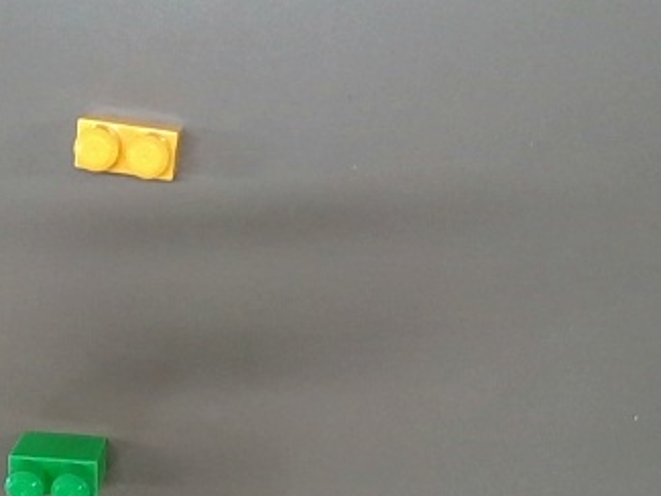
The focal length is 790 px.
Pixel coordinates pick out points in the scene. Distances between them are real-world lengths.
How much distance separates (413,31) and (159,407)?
0.311 metres

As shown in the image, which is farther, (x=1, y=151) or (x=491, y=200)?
(x=491, y=200)

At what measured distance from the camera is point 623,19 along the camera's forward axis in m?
0.532

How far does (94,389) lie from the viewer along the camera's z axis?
0.550 metres

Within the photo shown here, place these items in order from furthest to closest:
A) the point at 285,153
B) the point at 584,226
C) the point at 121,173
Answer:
the point at 584,226 > the point at 285,153 > the point at 121,173

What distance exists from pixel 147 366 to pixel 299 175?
0.173m

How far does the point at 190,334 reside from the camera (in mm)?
548

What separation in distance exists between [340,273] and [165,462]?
0.629 ft

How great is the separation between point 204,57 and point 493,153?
20.0 cm

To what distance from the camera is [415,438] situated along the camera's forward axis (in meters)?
0.587

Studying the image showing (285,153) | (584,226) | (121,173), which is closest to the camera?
(121,173)

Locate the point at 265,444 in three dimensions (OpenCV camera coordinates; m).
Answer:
(-0.049, 0.144, 0.575)

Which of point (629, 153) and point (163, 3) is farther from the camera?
point (629, 153)

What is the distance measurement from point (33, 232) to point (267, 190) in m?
0.162

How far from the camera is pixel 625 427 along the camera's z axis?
0.604 metres

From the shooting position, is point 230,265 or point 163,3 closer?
point 163,3

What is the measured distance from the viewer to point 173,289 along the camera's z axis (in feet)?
1.768

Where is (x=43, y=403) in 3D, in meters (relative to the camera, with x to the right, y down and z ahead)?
(-0.208, 0.113, 0.548)

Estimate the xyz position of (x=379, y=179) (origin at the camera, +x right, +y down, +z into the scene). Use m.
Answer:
(0.031, -0.045, 0.538)

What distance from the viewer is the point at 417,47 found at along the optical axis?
52.0cm

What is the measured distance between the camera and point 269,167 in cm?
52.7

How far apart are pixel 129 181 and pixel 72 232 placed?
0.053 m

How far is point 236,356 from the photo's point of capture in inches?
21.91
